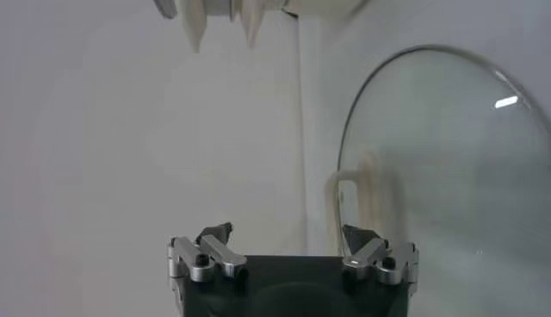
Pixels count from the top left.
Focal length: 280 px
point (120, 230) z distance from camera ... 526 mm
which farther point (425, 19) or point (145, 72) ... point (145, 72)
depth to point (282, 139) ... 580 mm
dist point (145, 72) to point (282, 139) ... 293 mm
point (204, 203) z-depth ... 553 mm
